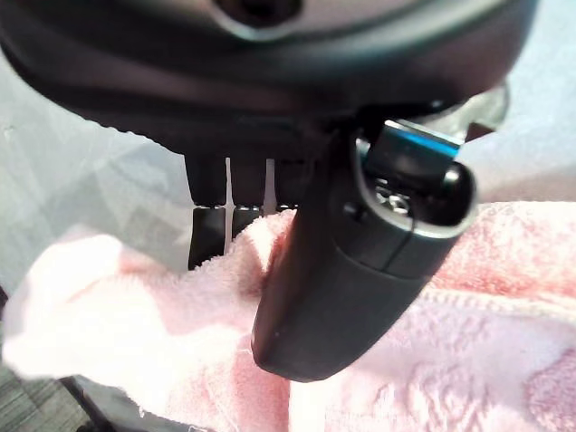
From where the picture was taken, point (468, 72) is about 1.8 inches away.
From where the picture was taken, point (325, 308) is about 2.4 inches away.
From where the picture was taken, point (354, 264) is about 2.1 inches away.
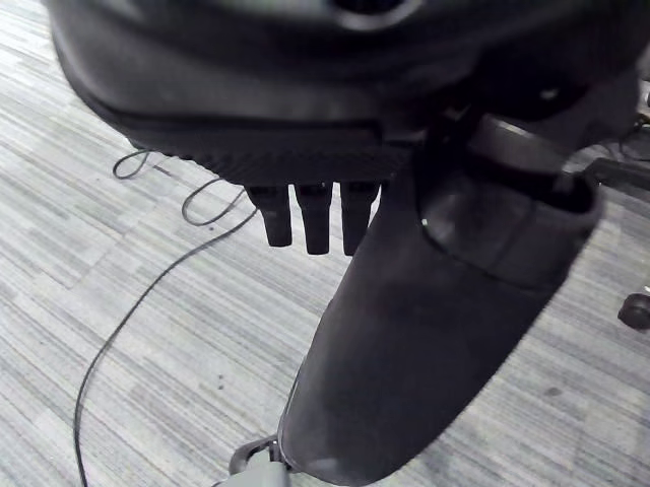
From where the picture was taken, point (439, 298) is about 2.4 inches away.
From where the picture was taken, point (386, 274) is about 2.6 inches away.
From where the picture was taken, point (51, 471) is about 20.6 inches away.
